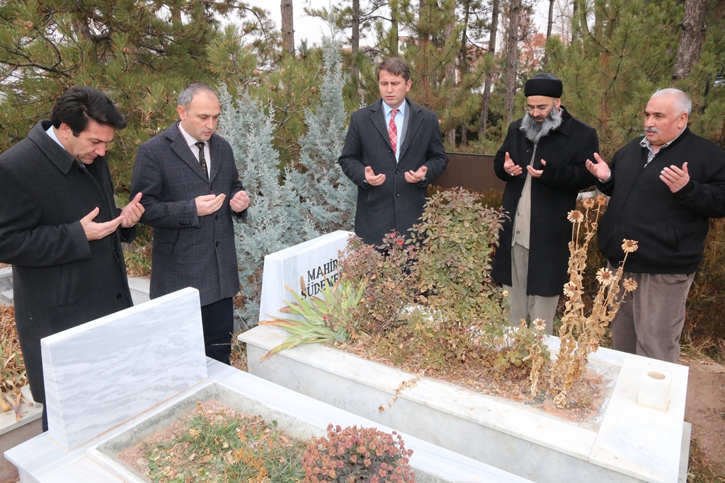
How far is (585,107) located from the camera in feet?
15.5

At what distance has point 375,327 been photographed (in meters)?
2.79

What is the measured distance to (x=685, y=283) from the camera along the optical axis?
110 inches

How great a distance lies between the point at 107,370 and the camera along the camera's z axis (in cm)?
209

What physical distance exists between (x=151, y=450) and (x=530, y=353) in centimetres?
166

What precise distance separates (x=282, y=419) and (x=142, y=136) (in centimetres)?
276

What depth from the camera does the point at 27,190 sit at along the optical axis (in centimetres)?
206

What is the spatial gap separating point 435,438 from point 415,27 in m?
5.52

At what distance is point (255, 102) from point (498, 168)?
2.18 m

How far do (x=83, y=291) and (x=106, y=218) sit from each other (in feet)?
1.17

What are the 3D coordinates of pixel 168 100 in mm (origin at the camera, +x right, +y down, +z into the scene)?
(-1596, -1167, 4184)

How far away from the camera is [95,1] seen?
4.44 m

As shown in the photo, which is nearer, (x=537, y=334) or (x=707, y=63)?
(x=537, y=334)

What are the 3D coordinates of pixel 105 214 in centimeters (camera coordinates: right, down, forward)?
(-121, -13, 239)

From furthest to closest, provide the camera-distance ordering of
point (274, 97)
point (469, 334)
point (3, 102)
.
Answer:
point (274, 97) → point (3, 102) → point (469, 334)

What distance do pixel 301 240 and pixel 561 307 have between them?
240cm

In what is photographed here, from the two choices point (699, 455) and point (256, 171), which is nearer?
point (699, 455)

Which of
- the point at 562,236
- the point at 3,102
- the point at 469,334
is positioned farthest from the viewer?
the point at 3,102

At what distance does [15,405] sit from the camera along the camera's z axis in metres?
2.70

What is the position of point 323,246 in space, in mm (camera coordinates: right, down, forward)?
(-251, 32, 3307)

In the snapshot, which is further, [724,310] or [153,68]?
[153,68]

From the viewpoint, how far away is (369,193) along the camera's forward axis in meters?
3.57

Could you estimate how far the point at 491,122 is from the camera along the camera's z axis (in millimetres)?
11914
